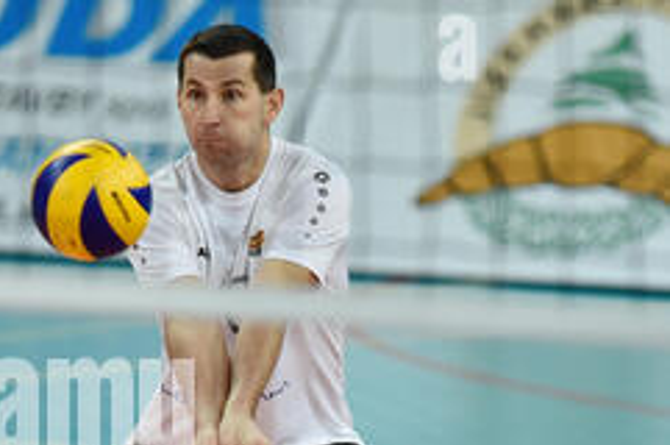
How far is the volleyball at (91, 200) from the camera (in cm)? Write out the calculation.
Opposite edges: (91, 138), (91, 262)
Actual size ≈ 26.7 cm
Apparent size = 262 - 138 = 124 px
Focal length ≈ 4630 px
Depth = focal length × actual size / apparent size = 4630 × 26.7 / 124 = 996.9 cm
